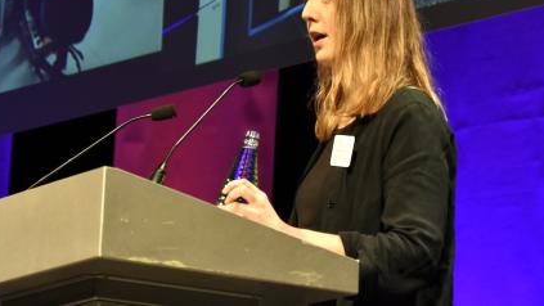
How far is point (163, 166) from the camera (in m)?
4.224
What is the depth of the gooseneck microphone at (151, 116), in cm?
411.3
